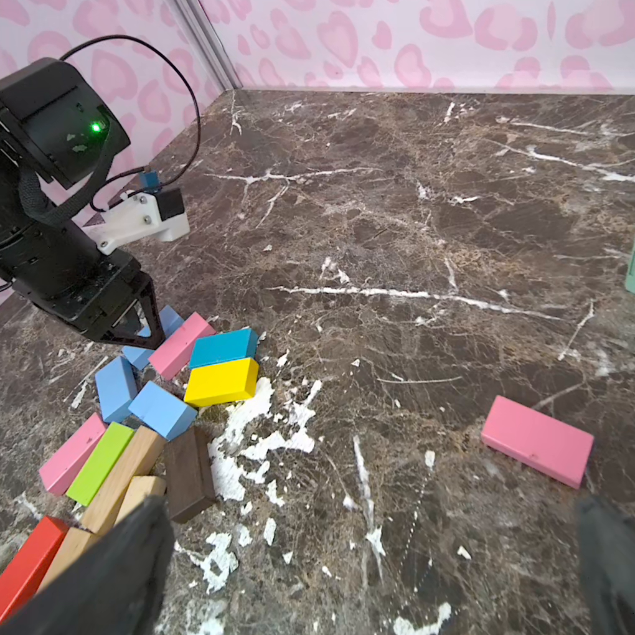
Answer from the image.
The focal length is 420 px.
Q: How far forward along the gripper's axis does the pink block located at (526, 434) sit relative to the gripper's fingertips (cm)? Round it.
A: ~13cm
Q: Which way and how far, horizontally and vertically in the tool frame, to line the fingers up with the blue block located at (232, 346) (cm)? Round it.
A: left by 13cm and down by 13cm
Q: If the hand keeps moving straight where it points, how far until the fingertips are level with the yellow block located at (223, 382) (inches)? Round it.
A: ~9in
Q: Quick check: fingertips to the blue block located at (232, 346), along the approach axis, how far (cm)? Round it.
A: ~25cm
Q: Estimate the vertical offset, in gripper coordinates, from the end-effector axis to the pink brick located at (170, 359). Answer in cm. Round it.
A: down by 15cm
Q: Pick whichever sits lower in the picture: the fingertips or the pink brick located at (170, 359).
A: the fingertips
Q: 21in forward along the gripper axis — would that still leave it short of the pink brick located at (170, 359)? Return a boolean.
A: false
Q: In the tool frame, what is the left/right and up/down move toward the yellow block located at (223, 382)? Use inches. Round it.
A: left by 5in and down by 6in
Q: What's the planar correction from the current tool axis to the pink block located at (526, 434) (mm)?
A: right by 96mm and down by 109mm
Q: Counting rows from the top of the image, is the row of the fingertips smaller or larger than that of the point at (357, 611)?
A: smaller
